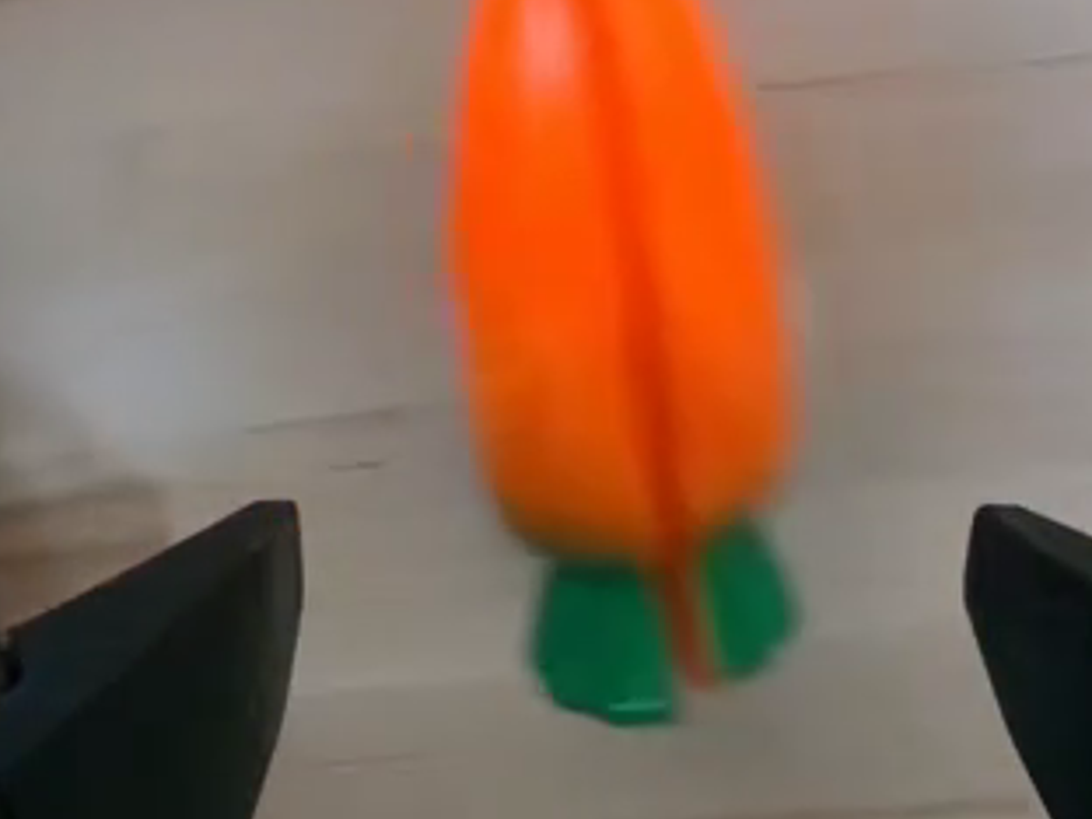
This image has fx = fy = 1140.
gripper opening for the green stub near (603, 645): 1.7 cm.
the green stub near (603, 645) range from camera: 13.9 cm.
